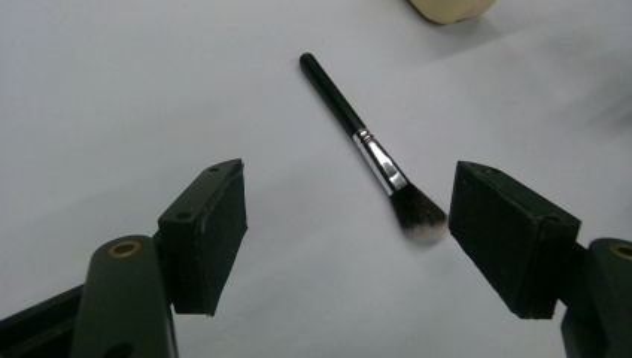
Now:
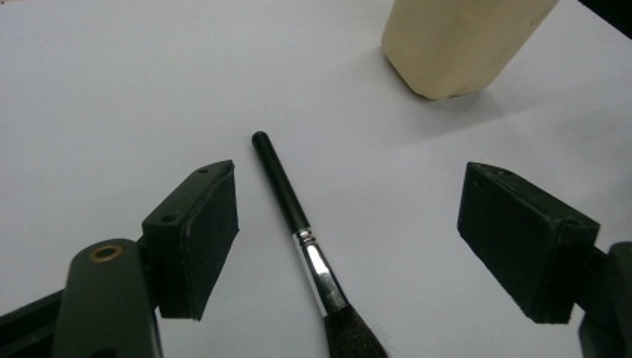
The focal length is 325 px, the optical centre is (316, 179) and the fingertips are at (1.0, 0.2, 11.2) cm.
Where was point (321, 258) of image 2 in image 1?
[381, 151]
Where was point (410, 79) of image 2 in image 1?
[423, 6]
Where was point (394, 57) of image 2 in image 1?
out of view
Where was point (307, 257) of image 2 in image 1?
[370, 152]
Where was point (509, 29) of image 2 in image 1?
out of view
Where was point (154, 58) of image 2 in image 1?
out of view
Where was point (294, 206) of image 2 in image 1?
[349, 111]
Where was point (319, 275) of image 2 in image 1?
[382, 165]
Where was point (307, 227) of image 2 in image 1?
[365, 127]
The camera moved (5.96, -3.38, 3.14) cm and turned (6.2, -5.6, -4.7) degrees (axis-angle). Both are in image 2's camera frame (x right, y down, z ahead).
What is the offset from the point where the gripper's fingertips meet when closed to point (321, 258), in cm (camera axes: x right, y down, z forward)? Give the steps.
Match in image 1: (381, 151)
Lens distortion: small
With the camera's turn undone = (381, 151) rotated by (-6.2, 5.6, 4.7) degrees = (415, 193)
Disparity in x = 415 − 321 = 94 px
Pixels from centre = 415 − 316 = 99 px
Depth = (focal length × move right − pixels from centre × move ahead) ÷ disparity = (325 × 5.96 − 99 × 3.14) ÷ 94 = (1937 − 310.86) ÷ 94 = 1626.14 ÷ 94 = 17.3 cm
Right of the camera = (x − centre x) × depth ÷ focal length = (321 − 316) × 17.3 ÷ 325 = 0.3 cm
Down from the camera = (y − centre y) × depth ÷ focal length = (258 − 179) × 17.3 ÷ 325 = 4.2 cm
From the fingertips = (right, down, depth) − fingertips = (0.3, 4.2, 17.3) − (1.0, 0.2, 11.2) = (-0.7, 4.0, 6.1) cm
If I closed now, would that point be between the fingertips? no
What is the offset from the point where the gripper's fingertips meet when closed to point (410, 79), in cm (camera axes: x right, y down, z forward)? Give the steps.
Match in image 1: (423, 6)
Lens distortion: small
With the camera's turn undone = (423, 6) rotated by (-6.2, 5.6, 4.7) degrees = (466, 53)
Disparity in x = 466 − 410 = 56 px
Pixels from centre = 466 − 316 = 150 px
Depth = (focal length × move right − pixels from centre × move ahead) ÷ disparity = (325 × 5.96 − 150 × 3.14) ÷ 56 = (1937 − 471) ÷ 56 = 1466 ÷ 56 = 26.2 cm
Right of the camera = (x − centre x) × depth ÷ focal length = (410 − 316) × 26.2 ÷ 325 = 7.6 cm
Down from the camera = (y − centre y) × depth ÷ focal length = (79 − 179) × 26.2 ÷ 325 = -8.1 cm
From the fingertips = (right, down, depth) − fingertips = (7.6, -8.1, 26.2) − (1.0, 0.2, 11.2) = (6.6, -8.3, 15.0) cm
If I closed now, would that point be between the fingertips? no
